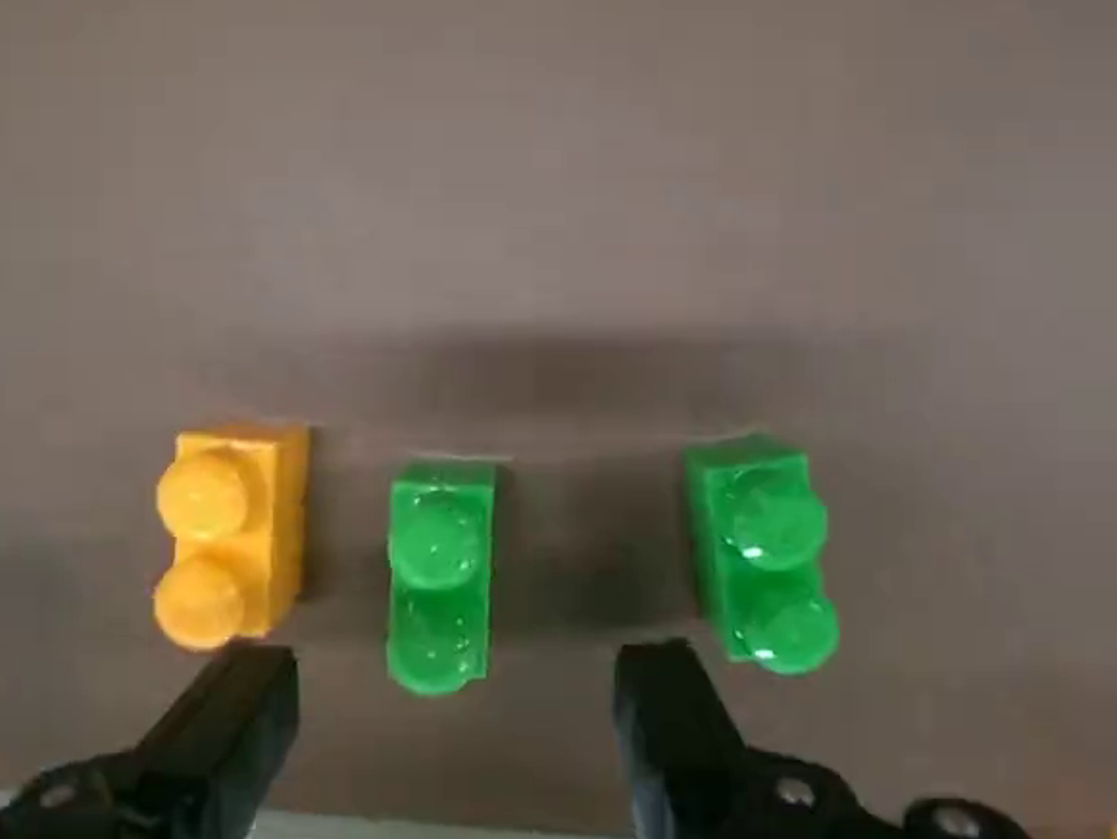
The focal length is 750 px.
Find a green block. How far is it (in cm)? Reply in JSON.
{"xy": [439, 543], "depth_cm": 20.8}
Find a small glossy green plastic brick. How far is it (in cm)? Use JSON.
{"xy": [756, 508], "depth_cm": 20.9}
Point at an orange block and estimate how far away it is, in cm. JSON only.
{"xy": [229, 495], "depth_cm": 20.8}
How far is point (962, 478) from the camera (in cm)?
25.6
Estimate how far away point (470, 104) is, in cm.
24.2
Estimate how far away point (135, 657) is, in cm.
27.1
